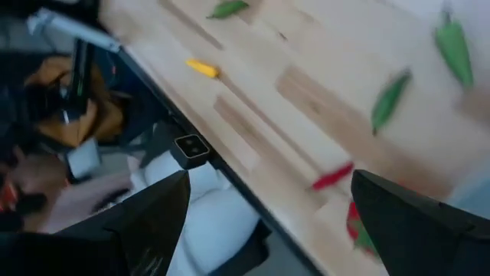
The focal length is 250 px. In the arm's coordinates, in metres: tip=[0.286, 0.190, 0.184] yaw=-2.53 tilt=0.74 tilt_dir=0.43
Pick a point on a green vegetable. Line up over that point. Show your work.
Green vegetable: at (385, 106)
Going straight down, the gripper lands at: (385, 127)
Error right in the picture ≈ 0.001 m
Error up in the picture ≈ 0.020 m
Picture right, in the arm's axes = (cos(yaw), sin(yaw)) = (cos(-2.53), sin(-2.53)) = (-0.819, -0.574)
Picture up, in the arm's axes = (-sin(yaw), cos(yaw)) = (0.574, -0.819)
Move = error right · picture right + error up · picture up = 0.001 · (-0.819, -0.574) + 0.020 · (0.574, -0.819) = (0.011, -0.017) m
New position = tip + move = (0.286, 0.190) + (0.011, -0.017) = (0.297, 0.173) m
Length of the move = √(0.011² + (-0.017)²) = 0.02025 m
Lined up to begin with (within 0.02 m)? 0.02025 ≥ 0.02, so no
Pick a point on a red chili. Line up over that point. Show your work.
Red chili: at (332, 177)
Going straight down, the gripper lands at: (385, 127)
Error right in the picture ≈ -0.044 m
Error up in the picture ≈ -0.062 m
Picture right, in the arm's axes = (cos(yaw), sin(yaw)) = (cos(-2.53), sin(-2.53)) = (-0.819, -0.574)
Picture up, in the arm's axes = (-sin(yaw), cos(yaw)) = (0.574, -0.819)
Move = error right · picture right + error up · picture up = -0.044 · (-0.819, -0.574) + (-0.062) · (0.574, -0.819) = (0.000, 0.076) m
New position = tip + move = (0.286, 0.190) + (0.000, 0.076) = (0.286, 0.266) m
Length of the move = √(0.000² + 0.076²) = 0.076 m
Lined up to begin with (within 0.02 m)? 0.076 ≥ 0.02, so no
